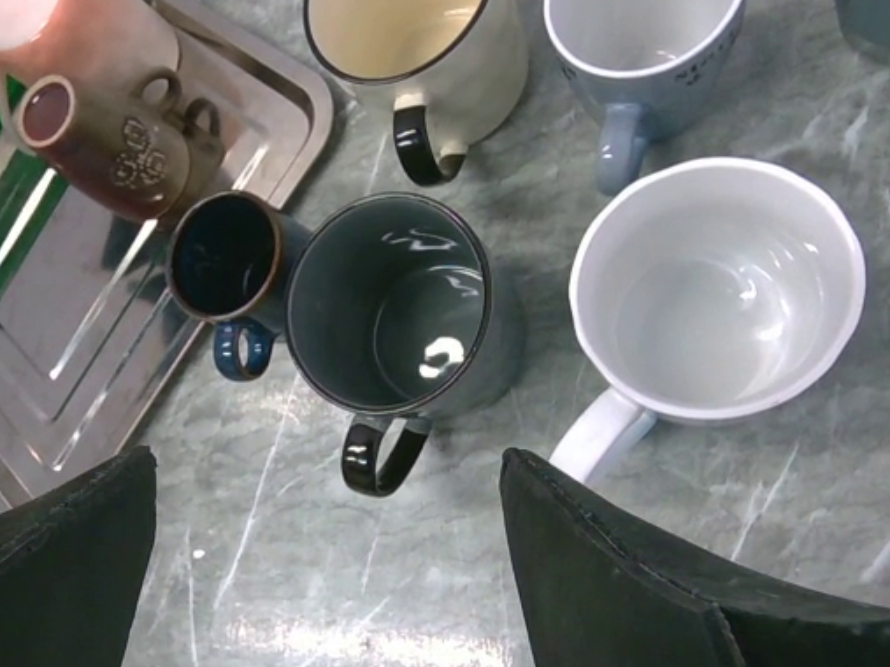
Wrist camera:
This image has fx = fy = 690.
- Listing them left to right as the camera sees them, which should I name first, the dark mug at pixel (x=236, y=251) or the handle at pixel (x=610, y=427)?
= the dark mug
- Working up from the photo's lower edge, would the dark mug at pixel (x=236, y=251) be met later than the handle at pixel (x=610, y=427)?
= yes
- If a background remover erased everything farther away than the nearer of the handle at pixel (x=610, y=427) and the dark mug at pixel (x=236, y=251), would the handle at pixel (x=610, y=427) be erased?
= no
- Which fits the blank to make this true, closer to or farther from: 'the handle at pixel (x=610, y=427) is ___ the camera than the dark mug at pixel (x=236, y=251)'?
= closer to
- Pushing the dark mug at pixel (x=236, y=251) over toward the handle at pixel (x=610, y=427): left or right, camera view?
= right
